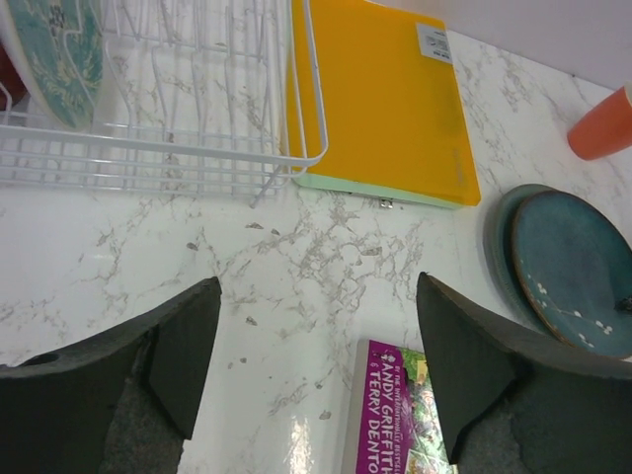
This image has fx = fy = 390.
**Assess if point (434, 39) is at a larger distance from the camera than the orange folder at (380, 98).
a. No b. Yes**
b

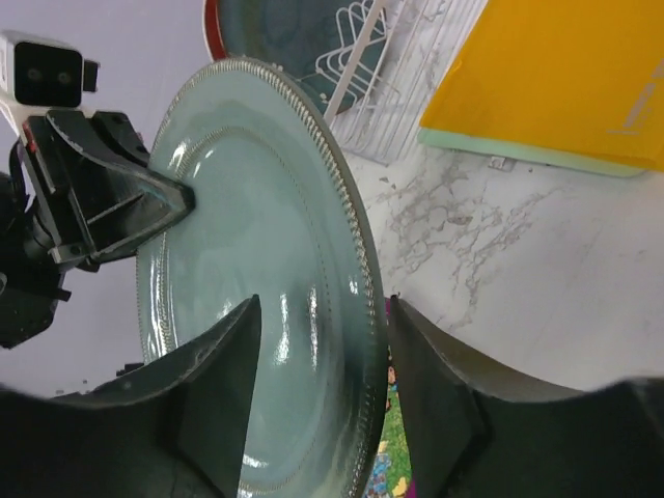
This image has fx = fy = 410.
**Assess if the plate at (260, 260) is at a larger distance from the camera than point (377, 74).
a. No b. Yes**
a

